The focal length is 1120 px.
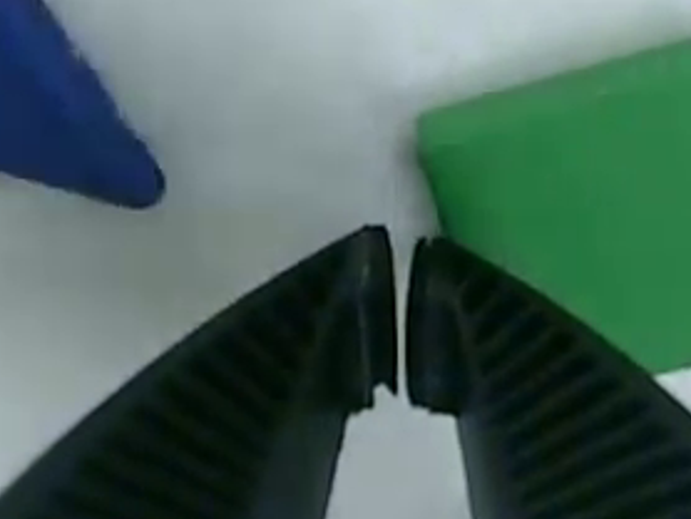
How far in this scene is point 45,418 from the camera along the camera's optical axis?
0.486 ft

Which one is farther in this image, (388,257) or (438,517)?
(438,517)

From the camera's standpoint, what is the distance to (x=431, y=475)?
0.467ft

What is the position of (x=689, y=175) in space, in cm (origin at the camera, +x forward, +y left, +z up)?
(11.2, -3.5, 0.8)

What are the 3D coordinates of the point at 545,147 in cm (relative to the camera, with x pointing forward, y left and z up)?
(11.3, -2.0, 1.1)

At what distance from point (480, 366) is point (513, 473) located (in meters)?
0.014

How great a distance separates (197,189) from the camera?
5.08 inches

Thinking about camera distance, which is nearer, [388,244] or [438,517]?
[388,244]

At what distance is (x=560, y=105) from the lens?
0.111 meters

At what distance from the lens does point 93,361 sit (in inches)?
5.62

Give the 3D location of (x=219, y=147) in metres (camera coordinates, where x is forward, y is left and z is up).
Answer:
(0.126, 0.014, 0.012)

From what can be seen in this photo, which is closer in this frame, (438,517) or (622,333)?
(622,333)

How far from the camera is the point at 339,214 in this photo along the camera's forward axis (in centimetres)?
12.8

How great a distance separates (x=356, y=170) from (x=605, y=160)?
0.092 ft

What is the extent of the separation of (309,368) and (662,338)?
4.0cm

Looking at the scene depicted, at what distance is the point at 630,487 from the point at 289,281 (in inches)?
1.66

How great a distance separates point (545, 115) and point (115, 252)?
0.054m

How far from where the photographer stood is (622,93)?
0.109 m

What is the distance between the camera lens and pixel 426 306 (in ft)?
0.384

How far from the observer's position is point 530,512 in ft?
0.301
